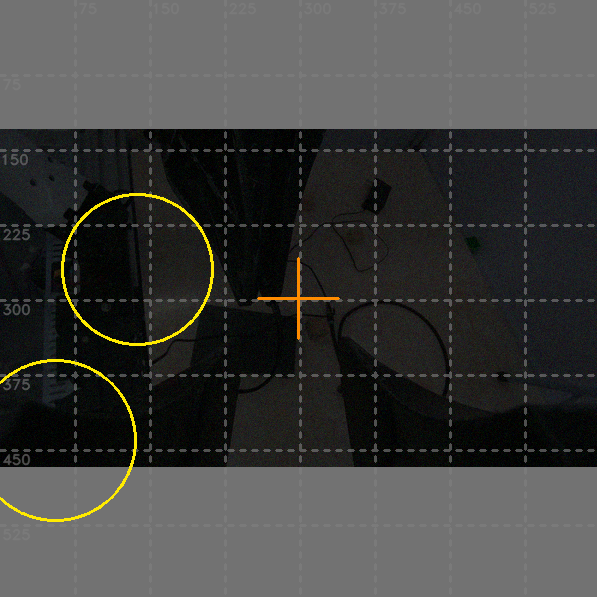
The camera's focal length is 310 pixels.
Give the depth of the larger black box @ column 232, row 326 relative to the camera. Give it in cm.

48.4 cm

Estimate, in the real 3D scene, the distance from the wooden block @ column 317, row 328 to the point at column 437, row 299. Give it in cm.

29.1 cm

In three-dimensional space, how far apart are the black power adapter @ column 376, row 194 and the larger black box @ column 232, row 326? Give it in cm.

42.8 cm

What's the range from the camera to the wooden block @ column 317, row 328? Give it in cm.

51.3 cm

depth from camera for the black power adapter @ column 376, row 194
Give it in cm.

66.6 cm

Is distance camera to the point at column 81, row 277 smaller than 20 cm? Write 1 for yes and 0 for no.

0

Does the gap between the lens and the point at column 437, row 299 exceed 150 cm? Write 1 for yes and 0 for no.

0

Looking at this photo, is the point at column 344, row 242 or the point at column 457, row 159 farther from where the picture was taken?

the point at column 457, row 159

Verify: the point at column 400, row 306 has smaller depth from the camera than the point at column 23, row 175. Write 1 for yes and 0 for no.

0

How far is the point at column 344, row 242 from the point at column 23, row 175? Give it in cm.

49.9 cm

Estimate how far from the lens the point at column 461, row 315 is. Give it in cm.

63.4 cm

